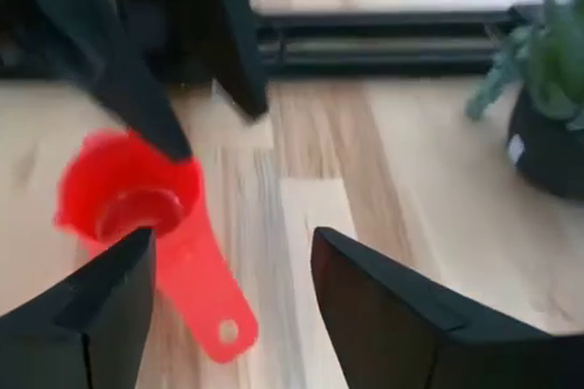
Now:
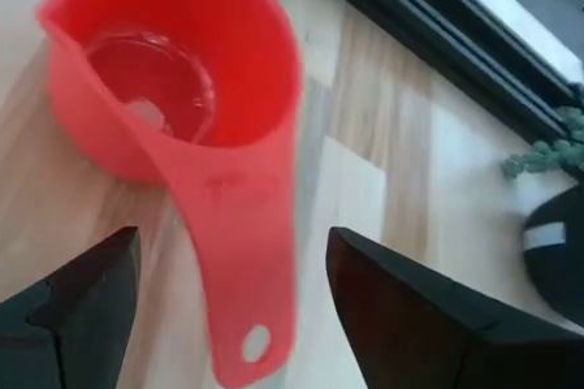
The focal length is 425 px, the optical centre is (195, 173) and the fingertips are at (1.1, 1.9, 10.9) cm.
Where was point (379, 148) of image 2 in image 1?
[329, 164]
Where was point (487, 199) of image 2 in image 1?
[457, 146]
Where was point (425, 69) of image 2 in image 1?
[355, 83]
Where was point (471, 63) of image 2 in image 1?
[386, 62]
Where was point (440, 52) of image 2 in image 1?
[358, 68]
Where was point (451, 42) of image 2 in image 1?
[357, 60]
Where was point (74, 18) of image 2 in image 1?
[75, 214]
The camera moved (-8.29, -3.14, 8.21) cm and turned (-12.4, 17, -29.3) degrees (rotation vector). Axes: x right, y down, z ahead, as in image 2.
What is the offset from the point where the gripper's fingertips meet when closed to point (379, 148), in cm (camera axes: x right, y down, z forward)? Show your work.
In image 1: (329, 164)
Lens distortion: small
Corrected for the turn = (329, 164) rotated by (12.4, -17, 29.3) degrees = (215, 110)
Disparity in x = 215 - 379 = -164 px
Pixels from centre = 215 - 195 = 20 px
Depth = (focal length * move right - pixels from centre * move ahead) / disparity = (425 * (-8.29) - 20 * 8.21) / (-164) = (-3523.25 - 164.2) / (-164) = -3687.45 / (-164) = 22.5 cm
Right of the camera = (x - centre x) * depth / focal length = (379 - 195) * 22.5 / 425 = 9.7 cm
Down from the camera = (y - centre y) * depth / focal length = (148 - 173) * 22.5 / 425 = -1.3 cm
Offset = (right, down, depth) - fingertips = (9.7, -1.3, 22.5) - (1.1, 1.9, 10.9) = (8.6, -3.2, 11.6) cm
Between the fingers? no
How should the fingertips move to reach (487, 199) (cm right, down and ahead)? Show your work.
In image 1: (457, 146)
Lens distortion: small
Corrected for the turn = (457, 146) rotated by (12.4, -17, 29.3) degrees = (316, 153)
Disparity in x = 316 - 487 = -171 px
Pixels from centre = 316 - 195 = 121 px
Depth = (focal length * move right - pixels from centre * move ahead) / disparity = (425 * (-8.29) - 121 * 8.21) / (-171) = (-3523.25 - 993.41) / (-171) = -4516.66 / (-171) = 26.4 cm
Right of the camera: about 18.4 cm
Down from the camera: about 1.6 cm
Offset = (right, down, depth) - fingertips = (18.4, 1.6, 26.4) - (1.1, 1.9, 10.9) = (17.3, -0.3, 15.5) cm
Between the fingers? no
